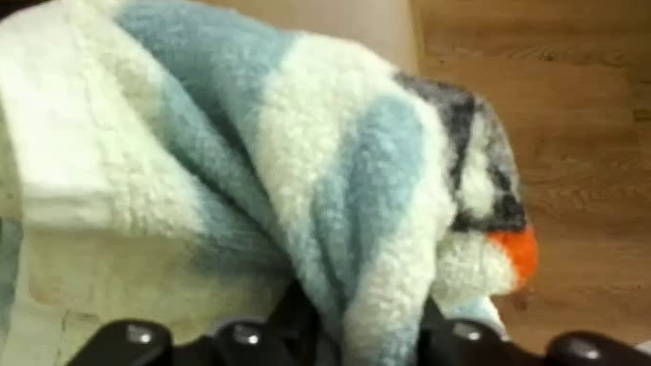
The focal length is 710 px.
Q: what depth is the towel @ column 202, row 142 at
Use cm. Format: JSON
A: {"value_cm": 14.9}
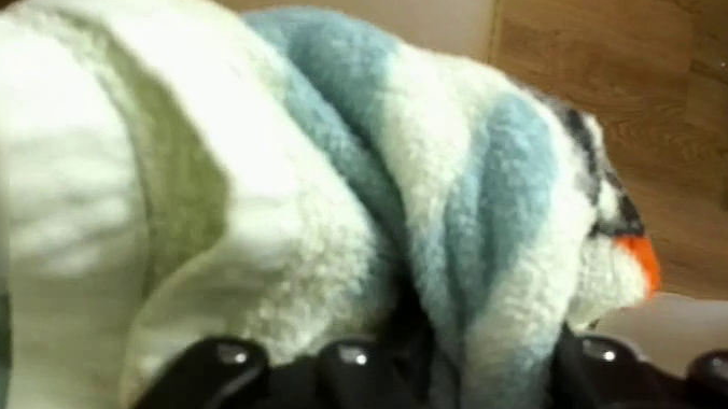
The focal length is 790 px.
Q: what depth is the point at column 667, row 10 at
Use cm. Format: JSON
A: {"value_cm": 120.5}
